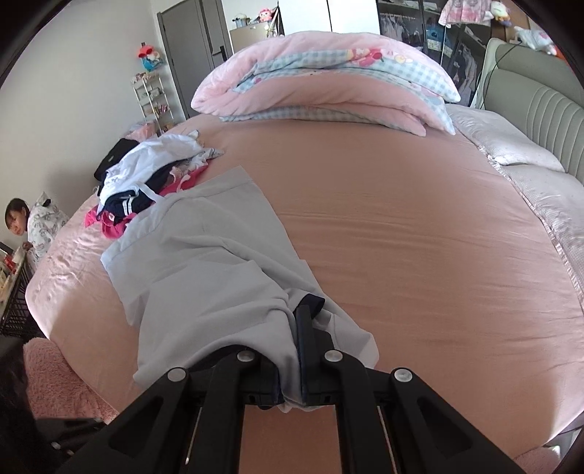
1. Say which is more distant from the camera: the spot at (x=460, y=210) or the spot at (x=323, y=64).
The spot at (x=323, y=64)
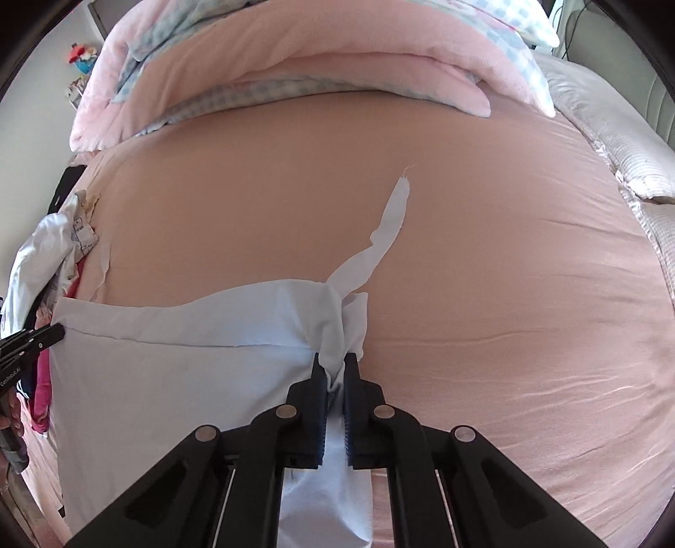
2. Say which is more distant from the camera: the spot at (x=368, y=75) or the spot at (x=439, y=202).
The spot at (x=368, y=75)
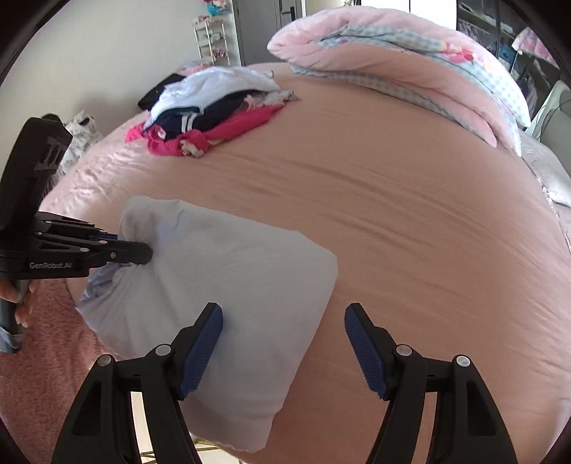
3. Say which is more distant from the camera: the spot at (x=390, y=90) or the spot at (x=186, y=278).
The spot at (x=390, y=90)
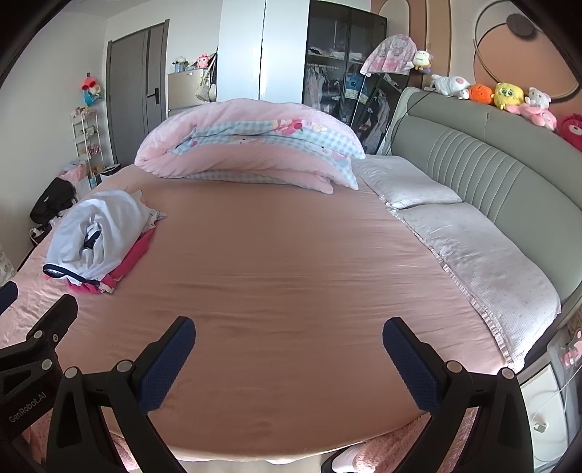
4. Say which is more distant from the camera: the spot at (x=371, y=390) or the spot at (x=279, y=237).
The spot at (x=279, y=237)
